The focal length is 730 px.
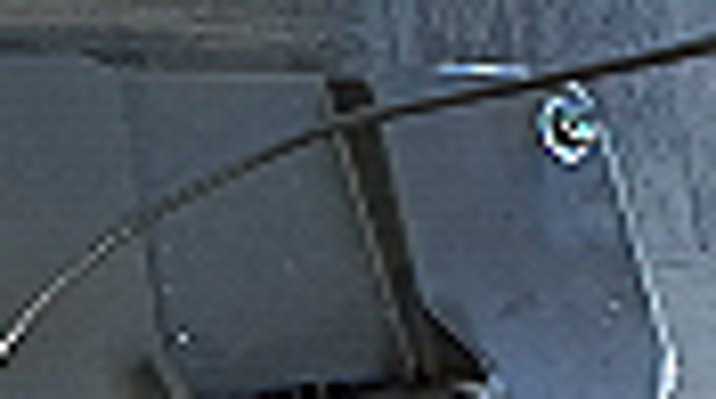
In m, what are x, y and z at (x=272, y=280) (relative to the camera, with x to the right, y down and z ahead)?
(-0.058, 0.055, 0.495)

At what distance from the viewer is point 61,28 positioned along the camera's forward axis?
2.310 feet

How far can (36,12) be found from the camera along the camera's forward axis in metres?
0.694

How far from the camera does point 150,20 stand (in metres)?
0.760

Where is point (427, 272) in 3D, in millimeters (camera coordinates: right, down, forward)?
(48, 53, 528)

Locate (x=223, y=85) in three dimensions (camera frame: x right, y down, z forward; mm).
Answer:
(-101, -85, 552)

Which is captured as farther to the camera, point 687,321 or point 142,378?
point 687,321

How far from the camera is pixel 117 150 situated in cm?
44.0

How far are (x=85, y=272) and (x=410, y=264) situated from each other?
0.229 metres

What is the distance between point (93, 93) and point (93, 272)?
116 millimetres

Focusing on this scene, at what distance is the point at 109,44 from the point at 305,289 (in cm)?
37.9

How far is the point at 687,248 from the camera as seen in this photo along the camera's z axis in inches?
45.21

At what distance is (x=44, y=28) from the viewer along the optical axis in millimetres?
696

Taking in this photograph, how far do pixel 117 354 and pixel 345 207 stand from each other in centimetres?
22.0

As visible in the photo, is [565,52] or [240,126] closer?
[240,126]

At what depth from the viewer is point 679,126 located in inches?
46.68

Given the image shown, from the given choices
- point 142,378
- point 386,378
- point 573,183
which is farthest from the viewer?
point 573,183

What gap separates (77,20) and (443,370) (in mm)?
497

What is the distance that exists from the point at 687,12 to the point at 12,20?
39.70 inches

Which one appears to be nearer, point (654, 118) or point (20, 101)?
point (20, 101)

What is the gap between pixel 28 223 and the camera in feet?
1.296

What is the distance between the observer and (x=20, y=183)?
1.317 feet

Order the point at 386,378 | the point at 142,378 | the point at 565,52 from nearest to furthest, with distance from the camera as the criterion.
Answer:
the point at 142,378 < the point at 386,378 < the point at 565,52
